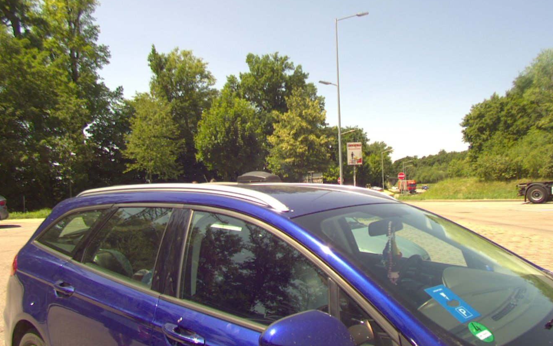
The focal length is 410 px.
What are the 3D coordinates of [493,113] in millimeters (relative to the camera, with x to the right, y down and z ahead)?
(24039, -6310, 45816)

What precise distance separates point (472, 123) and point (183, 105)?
3262 centimetres

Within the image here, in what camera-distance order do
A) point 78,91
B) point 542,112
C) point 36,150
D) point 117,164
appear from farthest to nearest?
point 542,112, point 117,164, point 78,91, point 36,150

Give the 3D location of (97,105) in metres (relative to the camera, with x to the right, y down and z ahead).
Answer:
(-17.00, -6.22, 39.39)

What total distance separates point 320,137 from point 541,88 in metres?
33.2

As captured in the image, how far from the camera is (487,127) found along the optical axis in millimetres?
46075

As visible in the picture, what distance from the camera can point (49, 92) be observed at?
2972 cm

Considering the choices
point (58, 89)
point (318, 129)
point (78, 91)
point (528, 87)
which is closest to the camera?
point (318, 129)

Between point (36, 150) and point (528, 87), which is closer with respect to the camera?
point (36, 150)

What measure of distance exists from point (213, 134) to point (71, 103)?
1081 centimetres

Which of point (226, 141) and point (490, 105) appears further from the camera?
point (490, 105)

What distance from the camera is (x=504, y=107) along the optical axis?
47.4m

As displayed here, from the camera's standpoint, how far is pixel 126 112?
40219 mm

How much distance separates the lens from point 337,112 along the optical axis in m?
27.2

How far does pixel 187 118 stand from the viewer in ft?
153

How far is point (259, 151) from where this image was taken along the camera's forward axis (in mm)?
37535

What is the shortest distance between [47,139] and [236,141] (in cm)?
1411

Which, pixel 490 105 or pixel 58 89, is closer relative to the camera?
pixel 58 89

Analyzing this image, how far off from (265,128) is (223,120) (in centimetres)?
3396

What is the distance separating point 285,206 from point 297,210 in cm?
7

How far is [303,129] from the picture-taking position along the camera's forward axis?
24.8m

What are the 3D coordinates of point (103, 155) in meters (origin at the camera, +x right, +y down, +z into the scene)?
(-16.97, -1.63, 40.66)

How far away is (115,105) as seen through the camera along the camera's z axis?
4350 cm
